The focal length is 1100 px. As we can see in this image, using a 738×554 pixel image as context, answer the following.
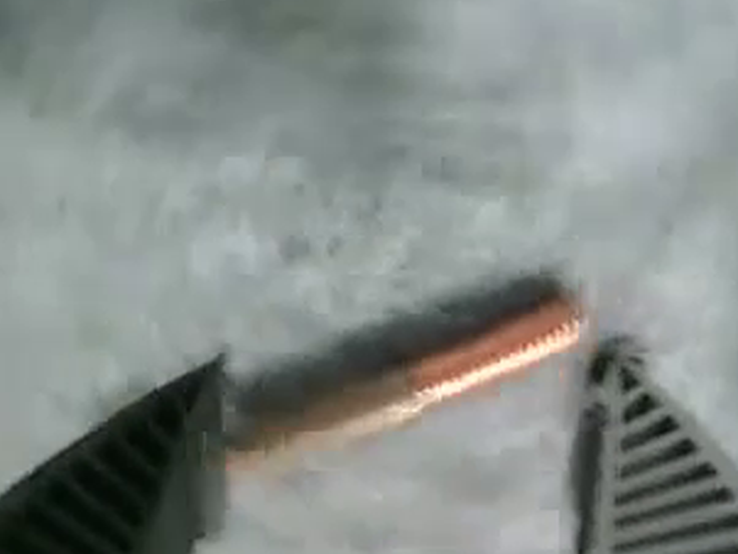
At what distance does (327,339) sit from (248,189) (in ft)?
0.088

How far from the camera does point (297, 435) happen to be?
176 mm

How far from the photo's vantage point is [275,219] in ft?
0.546

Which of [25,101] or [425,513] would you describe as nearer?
[25,101]

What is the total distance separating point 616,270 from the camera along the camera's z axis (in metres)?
0.172

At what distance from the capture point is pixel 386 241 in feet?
0.553

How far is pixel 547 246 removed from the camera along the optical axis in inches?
6.70

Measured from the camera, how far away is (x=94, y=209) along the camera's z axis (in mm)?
165

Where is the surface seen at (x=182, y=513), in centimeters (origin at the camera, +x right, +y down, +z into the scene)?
(-2.0, 2.5, 11.6)

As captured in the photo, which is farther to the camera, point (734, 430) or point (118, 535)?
point (734, 430)

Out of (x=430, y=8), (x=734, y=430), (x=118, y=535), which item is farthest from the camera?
(x=734, y=430)

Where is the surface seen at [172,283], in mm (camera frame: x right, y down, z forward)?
(-30, 1, 169)

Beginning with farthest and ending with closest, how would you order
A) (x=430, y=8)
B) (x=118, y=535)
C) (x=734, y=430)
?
(x=734, y=430), (x=430, y=8), (x=118, y=535)

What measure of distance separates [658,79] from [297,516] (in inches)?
3.47

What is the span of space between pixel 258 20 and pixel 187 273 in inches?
1.57

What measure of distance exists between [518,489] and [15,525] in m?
0.099

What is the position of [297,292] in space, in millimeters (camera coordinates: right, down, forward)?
(-11, 2, 170)

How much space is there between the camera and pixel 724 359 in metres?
0.177

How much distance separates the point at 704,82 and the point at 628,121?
1.2cm

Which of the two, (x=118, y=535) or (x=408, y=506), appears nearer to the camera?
(x=118, y=535)

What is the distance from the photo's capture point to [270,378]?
0.175m

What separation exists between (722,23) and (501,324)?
0.176 feet

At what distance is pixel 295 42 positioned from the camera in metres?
0.159
